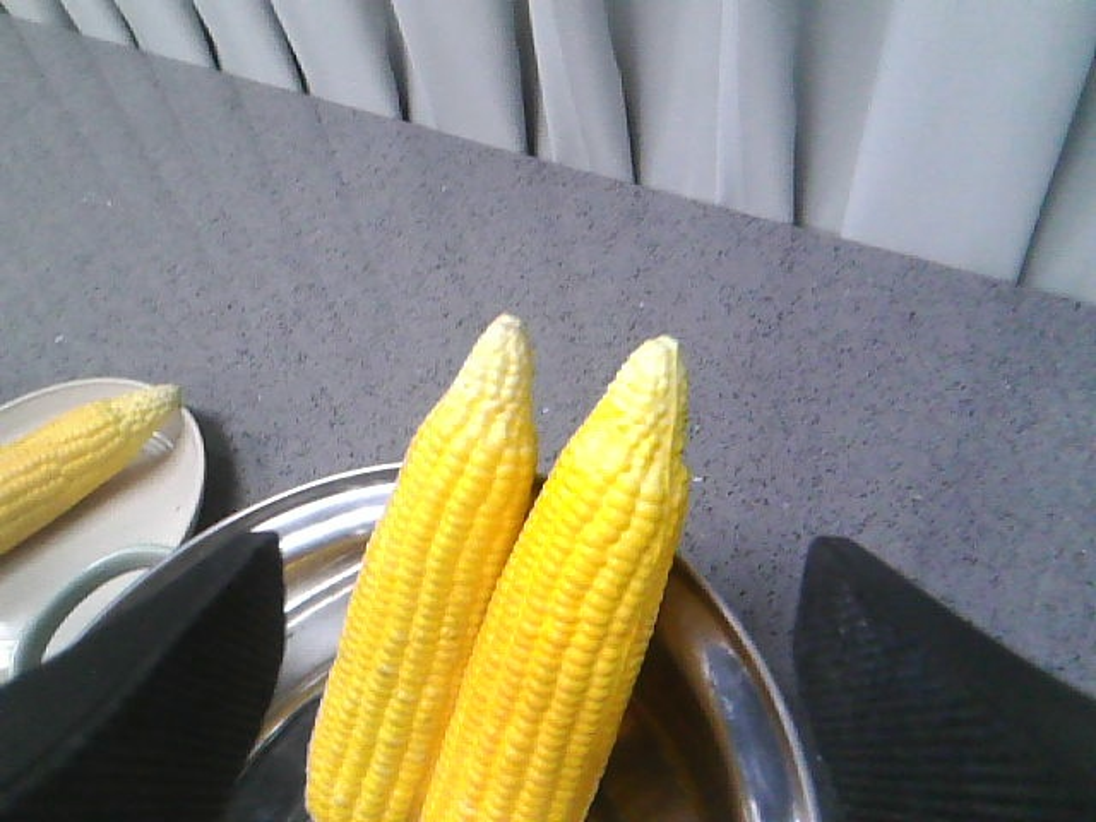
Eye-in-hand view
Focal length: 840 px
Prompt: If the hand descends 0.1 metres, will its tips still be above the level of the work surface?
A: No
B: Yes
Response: B

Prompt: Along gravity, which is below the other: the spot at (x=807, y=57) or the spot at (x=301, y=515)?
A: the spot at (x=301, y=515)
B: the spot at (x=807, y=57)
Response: B

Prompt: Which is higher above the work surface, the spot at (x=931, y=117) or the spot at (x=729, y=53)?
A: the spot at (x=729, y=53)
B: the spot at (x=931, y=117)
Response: A

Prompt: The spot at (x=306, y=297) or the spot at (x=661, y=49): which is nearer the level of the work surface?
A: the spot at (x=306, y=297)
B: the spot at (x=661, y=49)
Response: A

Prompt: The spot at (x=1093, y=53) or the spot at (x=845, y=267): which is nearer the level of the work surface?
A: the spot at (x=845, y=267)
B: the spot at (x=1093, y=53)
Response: A

